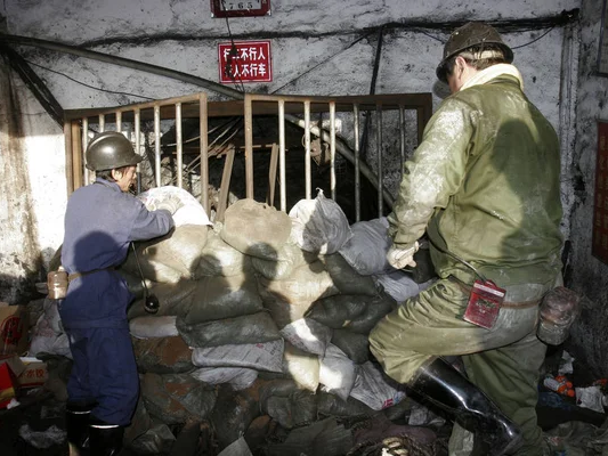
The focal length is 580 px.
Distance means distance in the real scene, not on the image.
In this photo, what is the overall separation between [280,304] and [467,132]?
172cm

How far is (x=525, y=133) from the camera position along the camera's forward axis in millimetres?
2718

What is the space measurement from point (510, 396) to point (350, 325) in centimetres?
118

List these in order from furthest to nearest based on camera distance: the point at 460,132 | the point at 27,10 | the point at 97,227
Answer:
the point at 27,10
the point at 97,227
the point at 460,132

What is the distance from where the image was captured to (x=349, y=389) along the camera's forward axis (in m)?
3.80

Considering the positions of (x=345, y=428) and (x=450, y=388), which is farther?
(x=345, y=428)

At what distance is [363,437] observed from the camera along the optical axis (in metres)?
3.62

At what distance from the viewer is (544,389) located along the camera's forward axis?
4.24m

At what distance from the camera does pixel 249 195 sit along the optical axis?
4.37 m

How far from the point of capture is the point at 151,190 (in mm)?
4153

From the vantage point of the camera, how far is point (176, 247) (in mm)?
3831

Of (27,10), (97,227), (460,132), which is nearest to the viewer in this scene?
(460,132)

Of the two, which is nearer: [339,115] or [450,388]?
[450,388]

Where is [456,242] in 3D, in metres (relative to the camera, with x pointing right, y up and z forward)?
(0.74, -0.07, 2.82)

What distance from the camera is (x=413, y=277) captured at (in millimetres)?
4058

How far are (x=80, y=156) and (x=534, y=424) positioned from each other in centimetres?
396

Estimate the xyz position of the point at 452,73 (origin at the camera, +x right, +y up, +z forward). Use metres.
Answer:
(0.79, 0.82, 3.08)

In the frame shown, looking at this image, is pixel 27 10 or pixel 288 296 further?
pixel 27 10

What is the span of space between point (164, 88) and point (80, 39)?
0.83 m

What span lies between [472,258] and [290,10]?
310 cm

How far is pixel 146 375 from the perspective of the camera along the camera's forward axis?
3886 millimetres

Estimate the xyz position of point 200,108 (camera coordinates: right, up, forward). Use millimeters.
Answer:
(-782, 897, 4368)

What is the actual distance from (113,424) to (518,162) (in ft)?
8.77
